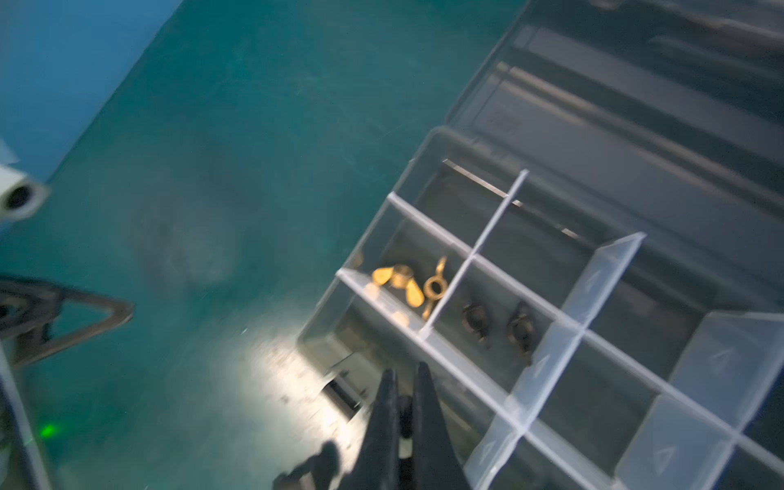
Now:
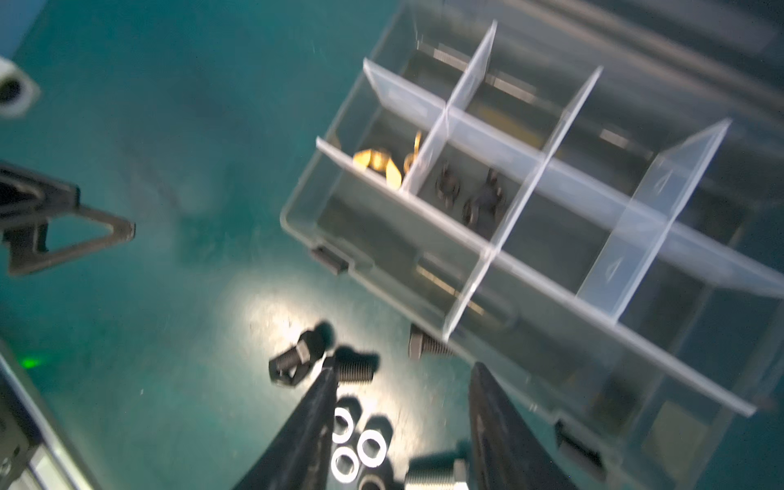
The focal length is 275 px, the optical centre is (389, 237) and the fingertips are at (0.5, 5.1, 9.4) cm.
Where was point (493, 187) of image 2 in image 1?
[523, 322]
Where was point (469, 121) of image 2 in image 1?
[497, 271]
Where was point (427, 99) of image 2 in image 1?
[452, 239]
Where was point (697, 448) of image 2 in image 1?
out of view
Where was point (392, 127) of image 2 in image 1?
[416, 240]
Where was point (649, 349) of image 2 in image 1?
out of view
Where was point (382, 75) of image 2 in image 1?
[405, 207]
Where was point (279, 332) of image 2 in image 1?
[285, 448]
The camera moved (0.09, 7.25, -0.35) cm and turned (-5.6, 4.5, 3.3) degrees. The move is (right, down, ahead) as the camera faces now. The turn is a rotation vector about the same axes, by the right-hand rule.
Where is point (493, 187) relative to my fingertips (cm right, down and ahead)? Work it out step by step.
Same point in image 1: (523, 322)
Lens distortion: small, but non-square pixels can throw off triangulation
Depth by eye ≈ 22.6 cm
Right of the camera ≈ 8.5 cm
Down from the camera ≈ -3.8 cm
Offset = (right, down, depth) − fingertips = (8.5, -3.8, 22.6) − (0.5, 5.1, 9.4) = (8.0, -8.9, 13.2) cm
Would closing now pinch that exact spot? no
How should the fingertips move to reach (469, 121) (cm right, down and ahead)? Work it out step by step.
Same point in image 1: (497, 271)
Lens distortion: small, but non-square pixels can throw off triangulation
Depth by eye ≈ 18.4 cm
Right of the camera ≈ 5.3 cm
Down from the camera ≈ -7.2 cm
Offset = (right, down, depth) − fingertips = (5.3, -7.2, 18.4) − (0.5, 5.1, 9.4) = (4.8, -12.3, 9.0) cm
Would closing now pinch that exact spot? no
